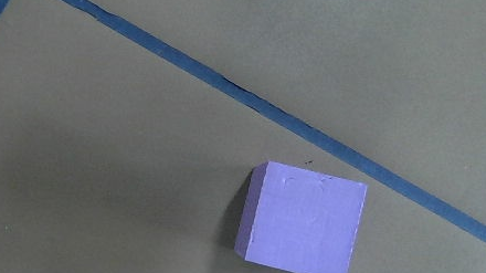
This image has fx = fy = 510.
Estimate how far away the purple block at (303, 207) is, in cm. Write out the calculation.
True size ~ 5.8 cm
Edges: (288, 270), (312, 172)
Size in the image = sqrt((312 - 288)**2 + (270 - 172)**2) = 101 px
Distance from the camera = focal length * true size / size in the image = 510 * 5.8 / 101 = 29.3 cm
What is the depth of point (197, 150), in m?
0.353
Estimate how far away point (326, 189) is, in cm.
29.4
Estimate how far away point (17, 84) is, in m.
0.354
